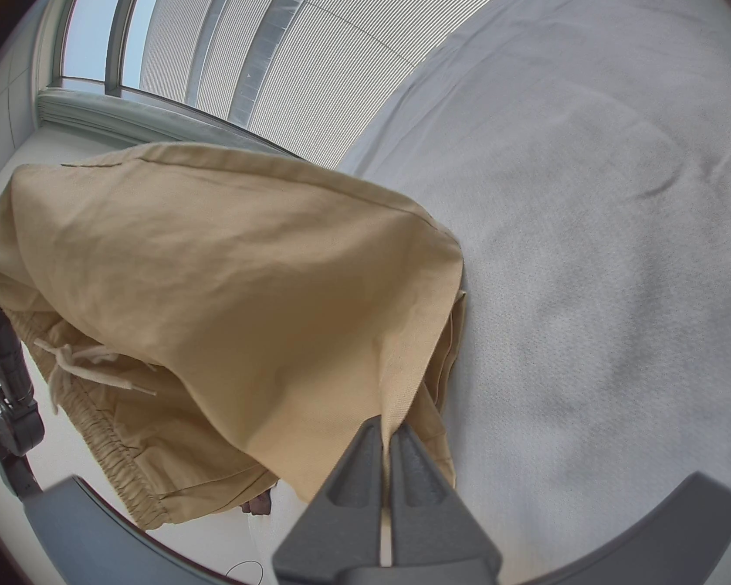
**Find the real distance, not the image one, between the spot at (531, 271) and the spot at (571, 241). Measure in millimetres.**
roughly 23 mm

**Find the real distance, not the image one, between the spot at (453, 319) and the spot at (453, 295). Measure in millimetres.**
roughly 14 mm

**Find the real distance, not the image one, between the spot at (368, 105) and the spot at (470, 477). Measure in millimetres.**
roughly 1244 mm

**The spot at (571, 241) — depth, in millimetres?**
roughly 74 mm

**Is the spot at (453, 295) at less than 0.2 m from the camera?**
yes

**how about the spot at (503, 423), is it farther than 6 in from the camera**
no

